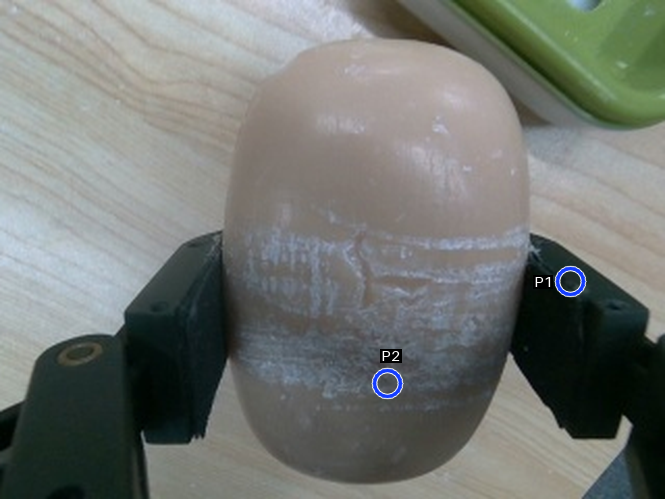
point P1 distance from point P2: 3.5 cm
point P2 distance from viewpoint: 7.7 cm
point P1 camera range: 7.4 cm
